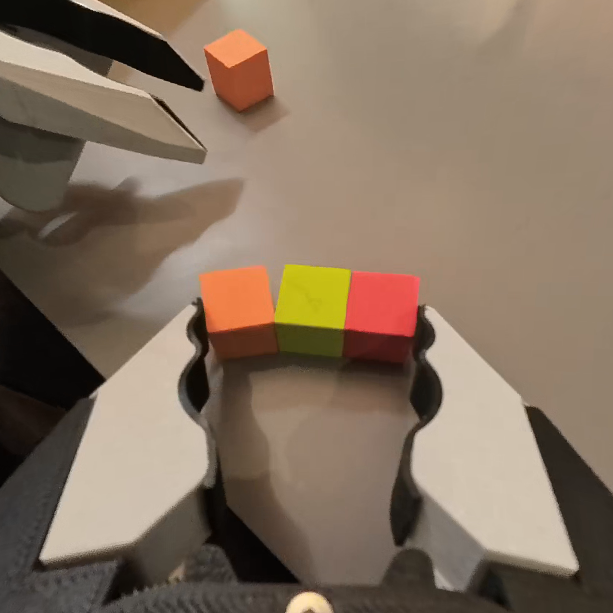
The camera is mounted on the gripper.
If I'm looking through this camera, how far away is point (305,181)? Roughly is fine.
22 centimetres

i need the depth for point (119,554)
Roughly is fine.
6 centimetres

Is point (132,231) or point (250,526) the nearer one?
point (250,526)

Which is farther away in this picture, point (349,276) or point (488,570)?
point (349,276)

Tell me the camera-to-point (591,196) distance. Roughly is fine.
20 centimetres

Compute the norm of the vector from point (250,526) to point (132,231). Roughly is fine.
15 centimetres

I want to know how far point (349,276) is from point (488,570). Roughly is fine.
11 centimetres

